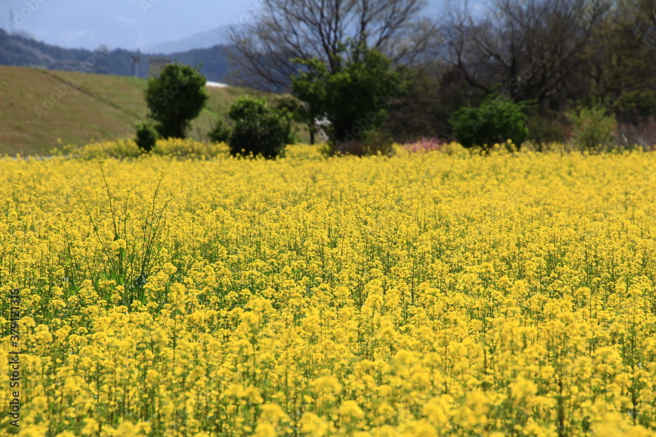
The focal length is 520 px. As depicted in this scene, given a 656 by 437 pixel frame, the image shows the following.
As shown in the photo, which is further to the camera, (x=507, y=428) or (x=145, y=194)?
(x=145, y=194)

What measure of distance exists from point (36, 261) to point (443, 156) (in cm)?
1388

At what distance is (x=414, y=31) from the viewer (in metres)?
36.3

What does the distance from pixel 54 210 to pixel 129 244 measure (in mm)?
3508

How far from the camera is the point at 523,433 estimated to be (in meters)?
2.95

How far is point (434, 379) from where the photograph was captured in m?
2.92

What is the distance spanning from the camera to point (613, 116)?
72.8 feet

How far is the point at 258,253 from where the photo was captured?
679 centimetres

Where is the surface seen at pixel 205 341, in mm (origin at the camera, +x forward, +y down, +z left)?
(3990, 941, 939)

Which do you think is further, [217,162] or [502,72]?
[502,72]

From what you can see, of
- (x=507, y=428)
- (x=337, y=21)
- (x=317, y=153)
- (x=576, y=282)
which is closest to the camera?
(x=507, y=428)

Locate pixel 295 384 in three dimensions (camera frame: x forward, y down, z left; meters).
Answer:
(3.32, 1.06, 0.21)

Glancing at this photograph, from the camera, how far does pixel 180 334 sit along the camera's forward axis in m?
3.64

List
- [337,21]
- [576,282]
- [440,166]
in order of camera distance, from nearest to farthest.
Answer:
[576,282] < [440,166] < [337,21]

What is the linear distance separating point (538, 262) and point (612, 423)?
4.08 metres

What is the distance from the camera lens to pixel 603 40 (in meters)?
33.2

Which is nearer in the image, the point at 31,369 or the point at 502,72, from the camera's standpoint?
the point at 31,369

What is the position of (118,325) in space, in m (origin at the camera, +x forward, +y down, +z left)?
(3.97, 0.82, 1.60)

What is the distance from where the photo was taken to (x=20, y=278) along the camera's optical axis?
5.55m

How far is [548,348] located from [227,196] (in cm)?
773

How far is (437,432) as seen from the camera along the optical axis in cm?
239

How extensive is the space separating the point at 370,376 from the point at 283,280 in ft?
8.03

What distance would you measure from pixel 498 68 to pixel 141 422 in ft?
130
